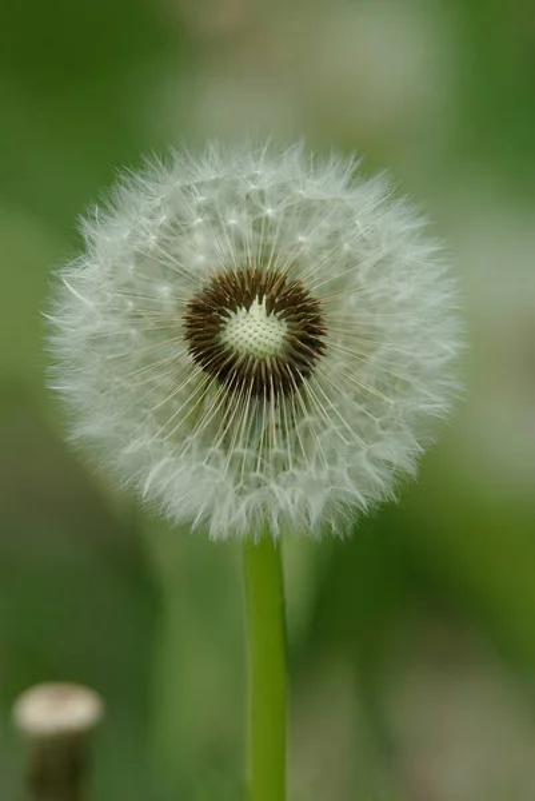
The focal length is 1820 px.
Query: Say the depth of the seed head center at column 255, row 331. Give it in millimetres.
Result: about 193mm
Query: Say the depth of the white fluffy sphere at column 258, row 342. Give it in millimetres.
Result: about 193mm
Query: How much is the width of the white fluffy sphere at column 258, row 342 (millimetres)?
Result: about 46mm
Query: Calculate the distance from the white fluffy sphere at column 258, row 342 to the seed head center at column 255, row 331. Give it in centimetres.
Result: about 0.1cm
